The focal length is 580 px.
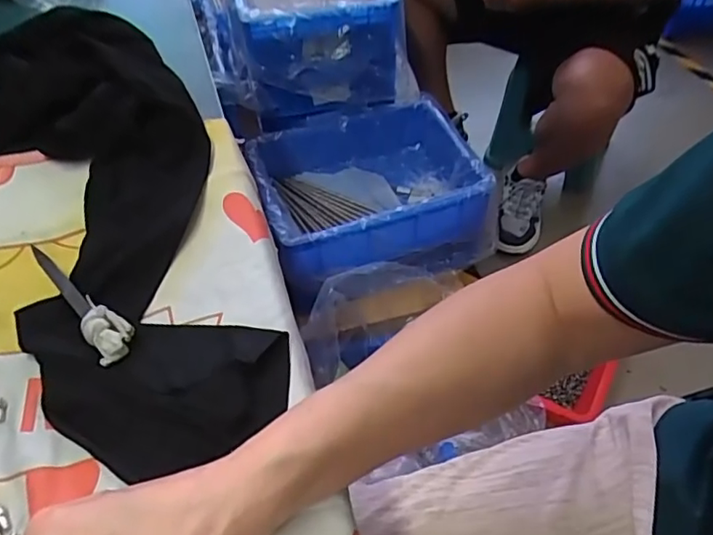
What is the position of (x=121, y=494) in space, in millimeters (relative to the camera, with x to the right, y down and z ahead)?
(-88, 85, 217)

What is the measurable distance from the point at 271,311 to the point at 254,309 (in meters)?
0.01

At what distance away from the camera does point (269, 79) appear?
43.89 inches

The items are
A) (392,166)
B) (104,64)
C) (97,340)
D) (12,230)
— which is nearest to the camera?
(97,340)

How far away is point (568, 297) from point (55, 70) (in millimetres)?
407

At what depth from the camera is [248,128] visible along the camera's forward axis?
123.2cm

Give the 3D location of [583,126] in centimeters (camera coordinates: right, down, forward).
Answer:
(41.6, -25.8, 105.0)

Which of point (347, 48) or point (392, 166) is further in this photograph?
point (392, 166)

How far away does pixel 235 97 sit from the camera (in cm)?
113.5

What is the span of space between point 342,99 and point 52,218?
33.66 inches

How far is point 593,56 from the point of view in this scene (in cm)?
95.1

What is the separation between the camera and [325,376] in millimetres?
1020

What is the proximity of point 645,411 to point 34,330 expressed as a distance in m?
0.43

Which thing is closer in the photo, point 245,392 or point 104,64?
point 245,392

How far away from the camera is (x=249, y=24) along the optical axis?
1.05 metres

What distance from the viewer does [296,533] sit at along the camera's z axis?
263 mm

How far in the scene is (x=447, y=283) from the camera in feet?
3.64

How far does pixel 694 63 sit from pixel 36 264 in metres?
1.82

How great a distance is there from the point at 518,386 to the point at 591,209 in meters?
1.34

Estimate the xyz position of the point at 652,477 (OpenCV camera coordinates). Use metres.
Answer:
(0.211, 0.150, 0.407)

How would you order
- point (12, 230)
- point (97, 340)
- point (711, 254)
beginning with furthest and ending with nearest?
point (12, 230)
point (97, 340)
point (711, 254)

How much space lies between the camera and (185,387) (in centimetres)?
31.0

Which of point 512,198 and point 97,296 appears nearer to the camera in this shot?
point 97,296
